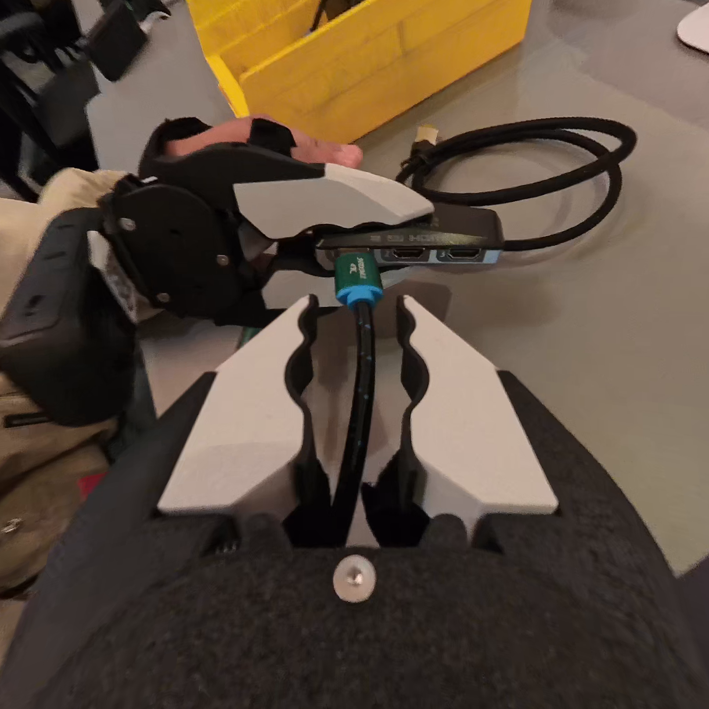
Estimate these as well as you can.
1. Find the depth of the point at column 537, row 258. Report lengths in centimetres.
~24.6 cm
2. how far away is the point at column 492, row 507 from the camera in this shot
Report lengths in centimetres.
~6.4 cm
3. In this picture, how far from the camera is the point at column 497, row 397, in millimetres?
~85 mm
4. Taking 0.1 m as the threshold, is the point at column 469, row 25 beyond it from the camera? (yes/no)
Yes
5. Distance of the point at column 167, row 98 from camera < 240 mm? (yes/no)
No
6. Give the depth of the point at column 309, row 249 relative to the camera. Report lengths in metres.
~0.194 m
